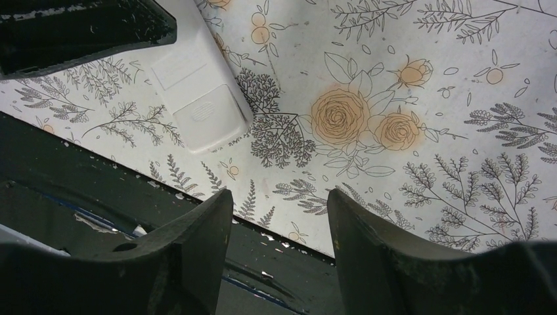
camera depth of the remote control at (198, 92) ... 0.20 meters
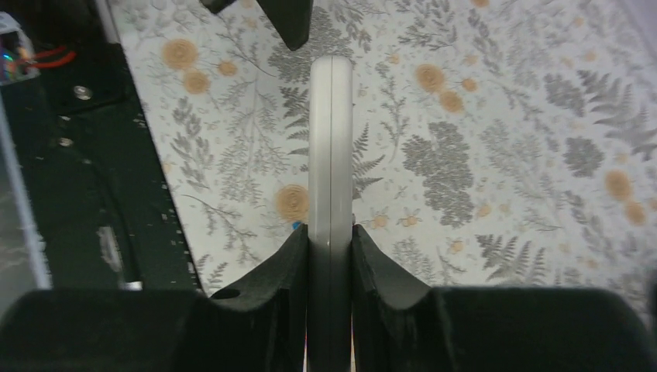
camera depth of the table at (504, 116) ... 0.43 meters
